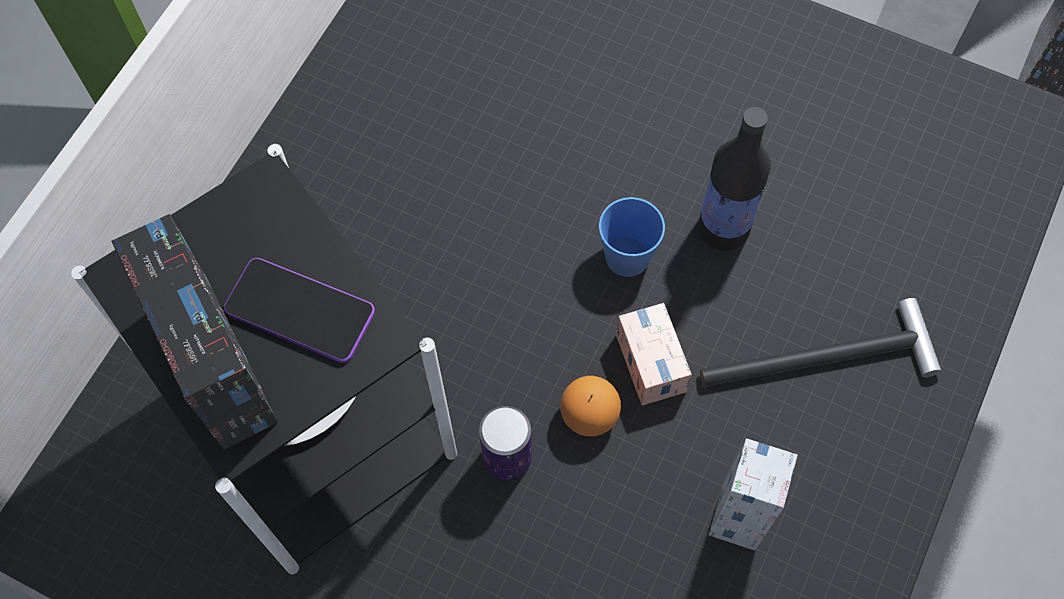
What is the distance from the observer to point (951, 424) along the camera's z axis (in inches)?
68.60

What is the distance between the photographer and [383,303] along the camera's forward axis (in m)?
1.39

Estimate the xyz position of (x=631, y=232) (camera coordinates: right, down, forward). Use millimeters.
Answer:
(144, -96, 1846)

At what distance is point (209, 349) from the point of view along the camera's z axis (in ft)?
3.92

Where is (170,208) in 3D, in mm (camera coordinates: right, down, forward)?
(-508, -128, 1789)

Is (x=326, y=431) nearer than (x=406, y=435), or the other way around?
(x=326, y=431)

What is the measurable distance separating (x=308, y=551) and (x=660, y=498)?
0.47 m

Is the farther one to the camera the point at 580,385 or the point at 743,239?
the point at 743,239

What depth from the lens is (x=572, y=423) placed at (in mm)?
1693

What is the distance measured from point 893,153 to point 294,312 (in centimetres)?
99.3

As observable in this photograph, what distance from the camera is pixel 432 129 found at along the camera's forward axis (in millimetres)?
1939

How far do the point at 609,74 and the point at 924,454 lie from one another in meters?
0.74

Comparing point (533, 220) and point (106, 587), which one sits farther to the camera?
point (533, 220)

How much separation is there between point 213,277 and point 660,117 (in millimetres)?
811

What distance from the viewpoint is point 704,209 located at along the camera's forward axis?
1799mm

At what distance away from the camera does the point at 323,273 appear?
140.3 centimetres

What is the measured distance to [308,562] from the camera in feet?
5.49
